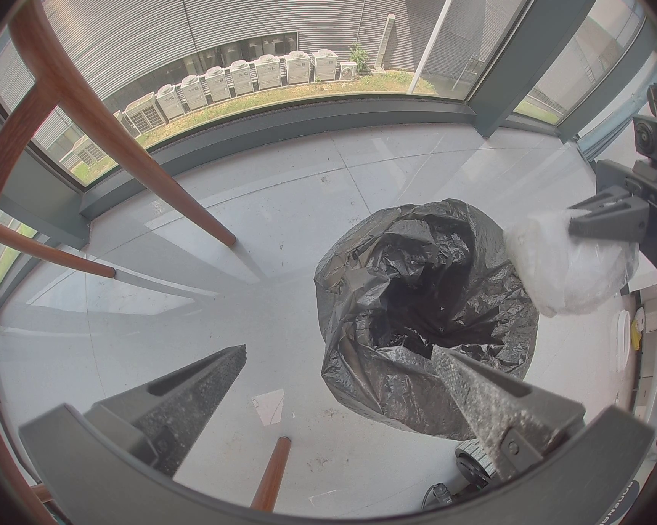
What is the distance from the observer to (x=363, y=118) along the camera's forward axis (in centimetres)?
48.9

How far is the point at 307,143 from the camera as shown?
48.2cm

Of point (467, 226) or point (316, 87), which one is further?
point (316, 87)

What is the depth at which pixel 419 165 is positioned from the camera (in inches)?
19.72

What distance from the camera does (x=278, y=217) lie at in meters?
0.420

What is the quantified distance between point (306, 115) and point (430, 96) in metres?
0.502

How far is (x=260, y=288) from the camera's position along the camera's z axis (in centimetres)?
37.8

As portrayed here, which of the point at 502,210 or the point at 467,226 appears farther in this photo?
the point at 502,210

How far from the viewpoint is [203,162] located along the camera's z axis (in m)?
0.435

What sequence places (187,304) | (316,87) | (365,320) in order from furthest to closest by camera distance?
(316,87) → (187,304) → (365,320)

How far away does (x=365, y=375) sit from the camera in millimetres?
122

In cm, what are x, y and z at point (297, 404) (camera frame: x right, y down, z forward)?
(-5.9, 26.7, 32.4)

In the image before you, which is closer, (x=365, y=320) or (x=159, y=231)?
(x=365, y=320)

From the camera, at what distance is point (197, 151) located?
15.76 inches

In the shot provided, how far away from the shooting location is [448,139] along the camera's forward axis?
55.5 cm

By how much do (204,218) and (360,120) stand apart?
0.503 meters

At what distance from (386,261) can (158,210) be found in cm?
55.1

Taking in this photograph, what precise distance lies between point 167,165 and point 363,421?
2.413ft

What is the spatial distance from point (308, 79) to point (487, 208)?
640 millimetres

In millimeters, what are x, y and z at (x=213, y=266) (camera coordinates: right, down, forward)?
(-240, 9, 380)

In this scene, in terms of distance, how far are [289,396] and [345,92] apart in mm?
783

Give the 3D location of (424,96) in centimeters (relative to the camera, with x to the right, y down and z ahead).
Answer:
(34.5, -59.9, 53.2)

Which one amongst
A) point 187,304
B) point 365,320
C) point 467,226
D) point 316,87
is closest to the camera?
point 365,320
